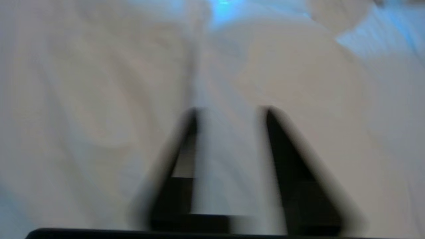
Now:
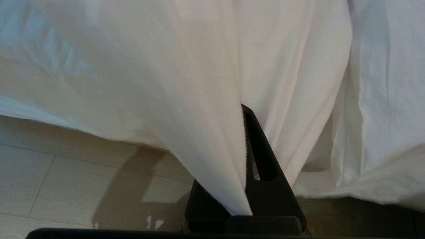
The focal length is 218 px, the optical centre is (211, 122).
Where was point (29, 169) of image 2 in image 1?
out of view
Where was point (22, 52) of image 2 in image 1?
out of view
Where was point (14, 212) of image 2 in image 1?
out of view
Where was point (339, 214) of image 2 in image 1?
out of view
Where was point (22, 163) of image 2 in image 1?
out of view
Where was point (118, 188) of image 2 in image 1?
out of view
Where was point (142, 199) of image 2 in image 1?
out of view
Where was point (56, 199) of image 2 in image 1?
out of view
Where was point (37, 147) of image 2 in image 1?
out of view
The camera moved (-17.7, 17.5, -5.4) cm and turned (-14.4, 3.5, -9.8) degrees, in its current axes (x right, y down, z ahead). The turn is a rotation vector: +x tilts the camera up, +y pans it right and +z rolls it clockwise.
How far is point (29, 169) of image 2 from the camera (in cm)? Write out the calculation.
In image 1: out of view, so can't triangulate
Depth ≈ 70.7 cm
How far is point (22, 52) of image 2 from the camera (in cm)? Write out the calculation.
In image 1: out of view, so can't triangulate
Depth ≈ 28.9 cm
